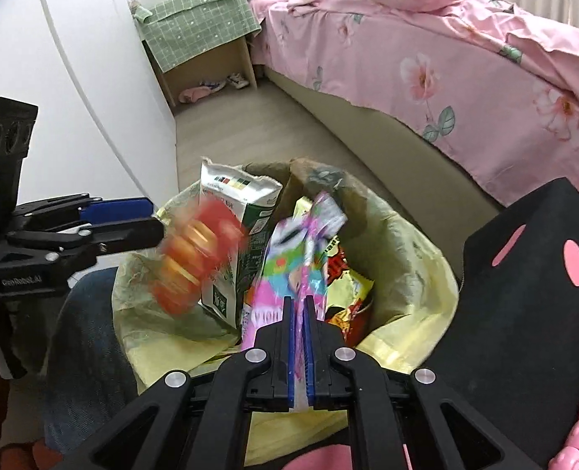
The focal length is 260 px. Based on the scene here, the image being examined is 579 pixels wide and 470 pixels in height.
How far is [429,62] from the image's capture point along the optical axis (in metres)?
0.369

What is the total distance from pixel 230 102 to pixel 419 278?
63.84 inches

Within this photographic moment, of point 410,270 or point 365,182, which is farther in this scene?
point 365,182

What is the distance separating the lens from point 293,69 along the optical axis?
39.28 inches

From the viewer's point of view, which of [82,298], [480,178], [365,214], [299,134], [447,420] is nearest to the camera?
[447,420]

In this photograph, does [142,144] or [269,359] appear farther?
[142,144]

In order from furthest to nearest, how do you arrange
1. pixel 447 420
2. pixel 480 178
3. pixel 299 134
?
pixel 299 134 > pixel 480 178 > pixel 447 420

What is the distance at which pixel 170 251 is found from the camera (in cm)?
15.6

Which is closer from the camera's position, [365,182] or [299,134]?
[365,182]

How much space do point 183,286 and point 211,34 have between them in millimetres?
1527

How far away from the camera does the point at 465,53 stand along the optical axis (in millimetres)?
278

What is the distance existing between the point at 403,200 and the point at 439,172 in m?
0.207

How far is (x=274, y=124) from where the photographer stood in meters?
1.177

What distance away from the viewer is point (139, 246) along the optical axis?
133 millimetres

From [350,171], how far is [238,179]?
30.41 inches

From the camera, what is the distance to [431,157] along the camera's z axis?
1.661 ft

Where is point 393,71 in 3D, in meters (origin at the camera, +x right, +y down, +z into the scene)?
(0.242, -0.388, 0.480)

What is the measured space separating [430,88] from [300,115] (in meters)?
0.855

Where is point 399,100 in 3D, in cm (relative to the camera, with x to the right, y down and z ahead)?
(26.3, -32.7, 52.1)

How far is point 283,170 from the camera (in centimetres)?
21.8

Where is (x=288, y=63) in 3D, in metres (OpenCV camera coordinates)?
(-0.011, -0.807, 1.018)

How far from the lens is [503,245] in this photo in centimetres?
24.4

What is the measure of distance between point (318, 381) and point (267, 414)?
60 mm
